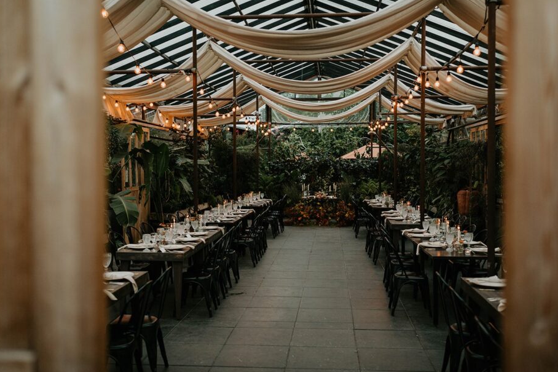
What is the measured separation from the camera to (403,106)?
15.0 meters

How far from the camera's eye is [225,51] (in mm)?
8710

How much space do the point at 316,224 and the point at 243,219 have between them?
15.2 ft

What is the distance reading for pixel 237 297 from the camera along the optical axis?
6012mm

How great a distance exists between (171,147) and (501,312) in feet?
32.6

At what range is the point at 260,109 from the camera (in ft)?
66.7

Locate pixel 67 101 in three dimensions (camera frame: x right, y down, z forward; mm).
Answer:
(-512, -204, 1189)

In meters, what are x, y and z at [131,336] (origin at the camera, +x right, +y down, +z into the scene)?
(-1.00, 1.02, 3.32)

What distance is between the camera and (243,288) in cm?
648

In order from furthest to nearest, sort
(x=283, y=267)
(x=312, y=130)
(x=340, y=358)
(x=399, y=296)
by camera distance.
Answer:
1. (x=312, y=130)
2. (x=283, y=267)
3. (x=399, y=296)
4. (x=340, y=358)

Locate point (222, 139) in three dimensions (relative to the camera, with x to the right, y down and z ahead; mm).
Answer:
(-1717, -1395, 14743)

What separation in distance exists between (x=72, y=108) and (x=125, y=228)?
6.90 m

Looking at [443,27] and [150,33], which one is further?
[443,27]

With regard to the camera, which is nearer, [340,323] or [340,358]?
[340,358]

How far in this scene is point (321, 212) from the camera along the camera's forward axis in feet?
45.3

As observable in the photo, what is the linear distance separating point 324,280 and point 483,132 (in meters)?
7.27

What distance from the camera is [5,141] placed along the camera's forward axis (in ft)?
4.04

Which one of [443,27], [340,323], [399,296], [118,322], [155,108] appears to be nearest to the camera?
[118,322]

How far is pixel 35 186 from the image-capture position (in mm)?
1188

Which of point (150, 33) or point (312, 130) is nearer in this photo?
point (150, 33)

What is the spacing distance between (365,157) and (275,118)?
6.47 m

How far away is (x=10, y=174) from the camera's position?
1.23 metres

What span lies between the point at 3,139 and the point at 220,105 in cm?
1469
